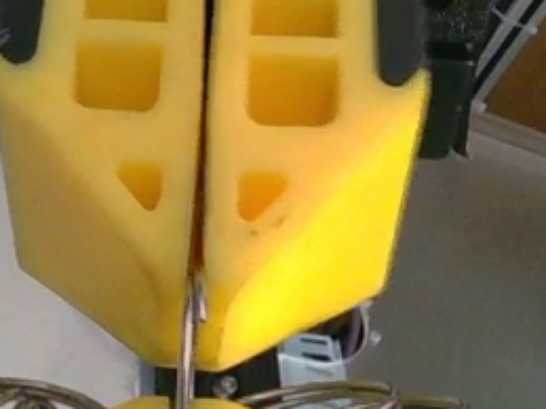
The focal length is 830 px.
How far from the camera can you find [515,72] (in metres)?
1.04

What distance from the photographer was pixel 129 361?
0.44 meters

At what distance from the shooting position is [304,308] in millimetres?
97

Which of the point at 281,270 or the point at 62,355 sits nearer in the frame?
the point at 281,270

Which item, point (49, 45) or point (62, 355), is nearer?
point (49, 45)

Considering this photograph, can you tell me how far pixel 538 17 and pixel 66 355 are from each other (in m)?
0.52

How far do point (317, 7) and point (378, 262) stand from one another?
33mm

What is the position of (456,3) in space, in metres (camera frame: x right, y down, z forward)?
(0.033, -0.036, 0.152)

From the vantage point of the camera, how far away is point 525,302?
0.65m

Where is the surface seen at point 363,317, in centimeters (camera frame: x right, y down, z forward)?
(5.6, 7.1, 55.0)

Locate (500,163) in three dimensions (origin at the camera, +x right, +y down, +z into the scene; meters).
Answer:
(0.209, -0.039, 0.800)

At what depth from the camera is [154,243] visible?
0.279 feet

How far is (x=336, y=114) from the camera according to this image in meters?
0.10

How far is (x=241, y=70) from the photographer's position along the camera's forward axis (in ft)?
0.31

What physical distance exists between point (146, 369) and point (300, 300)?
35.5 centimetres

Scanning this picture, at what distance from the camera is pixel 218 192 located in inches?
3.48

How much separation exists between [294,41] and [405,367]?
0.46m

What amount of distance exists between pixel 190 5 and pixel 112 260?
3.3 cm

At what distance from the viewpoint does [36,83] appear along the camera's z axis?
93 millimetres
